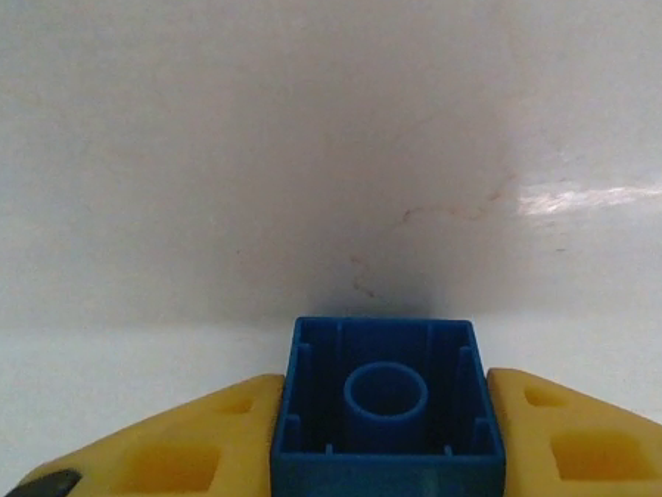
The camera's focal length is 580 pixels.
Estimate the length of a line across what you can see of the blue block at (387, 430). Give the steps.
Physical span ≈ 2.8 cm
Endpoints: (276, 430), (497, 430)
Apparent span = 497 - 276 = 221 px
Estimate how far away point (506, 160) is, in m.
0.101
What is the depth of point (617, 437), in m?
0.069
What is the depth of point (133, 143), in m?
0.099
